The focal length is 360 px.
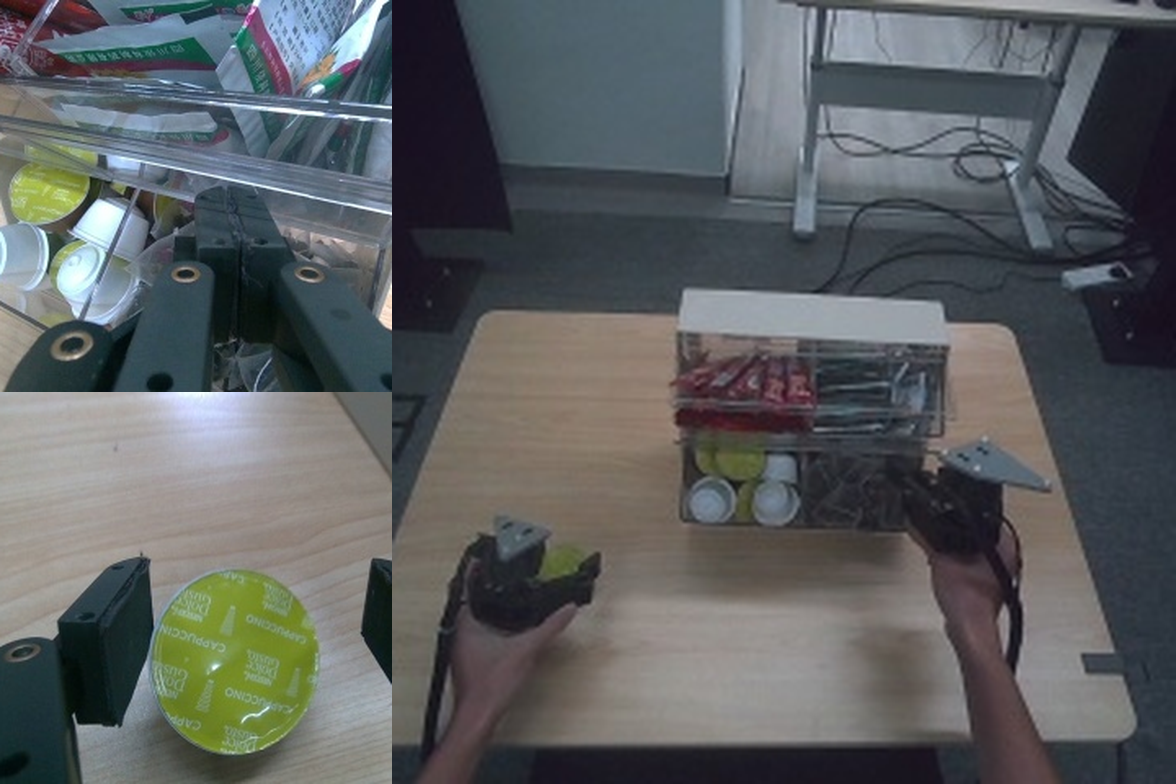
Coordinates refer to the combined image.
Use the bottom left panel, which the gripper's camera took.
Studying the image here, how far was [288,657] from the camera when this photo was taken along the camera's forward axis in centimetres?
10.5

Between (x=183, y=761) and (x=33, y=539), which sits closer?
(x=183, y=761)

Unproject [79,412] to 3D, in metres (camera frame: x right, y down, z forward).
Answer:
(-0.068, -0.104, 0.218)

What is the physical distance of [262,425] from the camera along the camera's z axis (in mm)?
212

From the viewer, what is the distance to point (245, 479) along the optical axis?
189 millimetres

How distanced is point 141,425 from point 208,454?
0.046 meters

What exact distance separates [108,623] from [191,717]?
40mm

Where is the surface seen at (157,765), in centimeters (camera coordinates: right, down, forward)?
(-1.3, 6.0, 12.1)

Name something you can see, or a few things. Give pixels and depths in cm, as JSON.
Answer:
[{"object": "yellow-green coffee capsule", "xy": [234, 662], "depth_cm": 10.1}]

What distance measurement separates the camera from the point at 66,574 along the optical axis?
6.34 inches

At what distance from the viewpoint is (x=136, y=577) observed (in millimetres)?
94

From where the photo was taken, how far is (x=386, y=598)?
0.089 metres

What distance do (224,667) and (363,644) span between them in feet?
0.238

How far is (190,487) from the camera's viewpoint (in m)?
0.186

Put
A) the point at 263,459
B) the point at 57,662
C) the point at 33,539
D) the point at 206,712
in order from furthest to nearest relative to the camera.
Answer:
the point at 263,459, the point at 33,539, the point at 206,712, the point at 57,662

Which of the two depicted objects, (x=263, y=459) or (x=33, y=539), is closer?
(x=33, y=539)

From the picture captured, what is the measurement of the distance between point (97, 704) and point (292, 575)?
10.8 centimetres

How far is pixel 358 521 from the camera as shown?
0.173 metres
